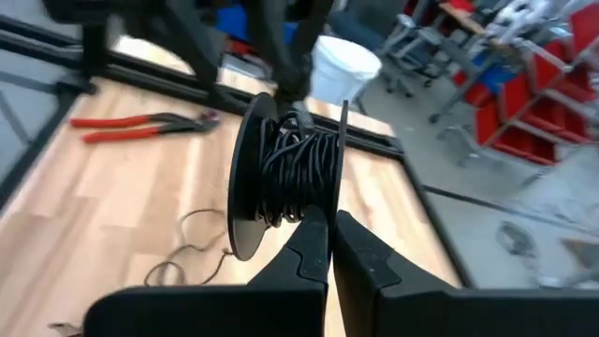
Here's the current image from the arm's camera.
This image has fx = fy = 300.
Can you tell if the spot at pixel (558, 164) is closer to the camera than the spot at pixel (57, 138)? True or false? false
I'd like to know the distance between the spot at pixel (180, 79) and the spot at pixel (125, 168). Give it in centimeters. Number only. 25.8
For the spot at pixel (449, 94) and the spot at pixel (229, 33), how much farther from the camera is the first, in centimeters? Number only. 222.0
